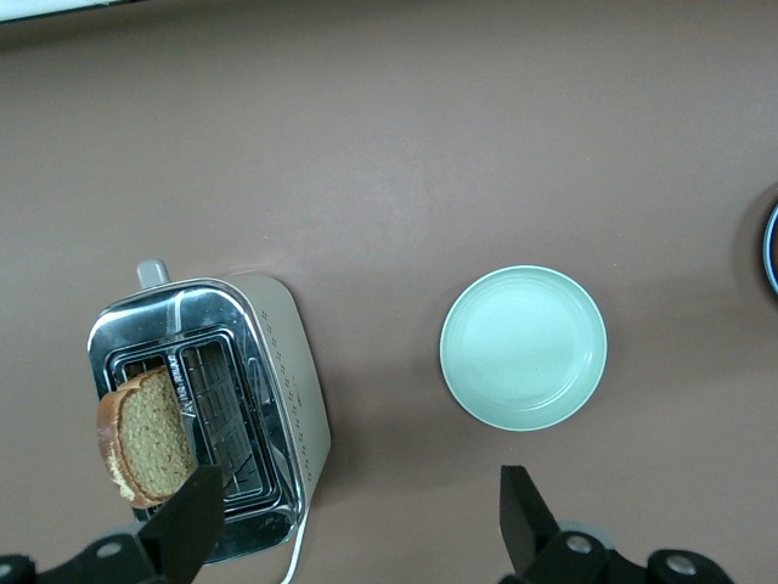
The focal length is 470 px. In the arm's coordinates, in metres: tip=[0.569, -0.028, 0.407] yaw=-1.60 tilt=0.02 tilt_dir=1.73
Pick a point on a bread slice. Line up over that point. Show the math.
Bread slice: at (150, 461)
Going straight down, the gripper lands at: (392, 316)
Offset right in the image ≈ -0.194 m
Offset up in the image ≈ -0.087 m
Image right, in the arm's axes = (cos(yaw), sin(yaw)) = (cos(-1.60), sin(-1.60)) = (-0.029, -1.000)
Image up, in the arm's axes = (-sin(yaw), cos(yaw)) = (1.000, -0.029)
Move = offset right × image right + offset up × image up = -0.194 × (-0.029, -1.000) + (-0.087) × (1.000, -0.029) = (-0.081, 0.197) m
Goal = tip + move = (0.569, -0.028) + (-0.081, 0.197) = (0.488, 0.169) m
Distance to move = √((-0.081)² + 0.197²) = 0.213 m
Lined up before the move (within 0.02 m)? 0.213 ≥ 0.02, so no
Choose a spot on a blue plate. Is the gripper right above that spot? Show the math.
Blue plate: at (523, 340)
Going straight down, the gripper lands at: (392, 316)
Offset right in the image ≈ 0.159 m
Offset up in the image ≈ -0.030 m
Image right, in the arm's axes = (cos(yaw), sin(yaw)) = (cos(-1.60), sin(-1.60)) = (-0.029, -1.000)
Image up, in the arm's axes = (-sin(yaw), cos(yaw)) = (1.000, -0.029)
Move = offset right × image right + offset up × image up = 0.159 × (-0.029, -1.000) + (-0.030) × (1.000, -0.029) = (-0.035, -0.158) m
Goal = tip + move = (0.569, -0.028) + (-0.035, -0.158) = (0.534, -0.186) m
Distance to move = √((-0.035)² + (-0.158)²) = 0.162 m
Lined up (within 0.02 m)? 0.162 ≥ 0.02, so no
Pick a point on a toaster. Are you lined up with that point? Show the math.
Toaster: at (227, 340)
Going straight down, the gripper lands at: (392, 316)
Offset right in the image ≈ -0.134 m
Offset up in the image ≈ 0.007 m (measured in the arm's xy plane; from this camera angle, the point appears below the landing spot)
Image right, in the arm's axes = (cos(yaw), sin(yaw)) = (cos(-1.60), sin(-1.60)) = (-0.029, -1.000)
Image up, in the arm's axes = (-sin(yaw), cos(yaw)) = (1.000, -0.029)
Move = offset right × image right + offset up × image up = -0.134 × (-0.029, -1.000) + 0.007 × (1.000, -0.029) = (0.011, 0.134) m
Goal = tip + move = (0.569, -0.028) + (0.011, 0.134) = (0.580, 0.106) m
Distance to move = √(0.011² + 0.134²) = 0.134 m
Lined up (within 0.02 m)? 0.134 ≥ 0.02, so no
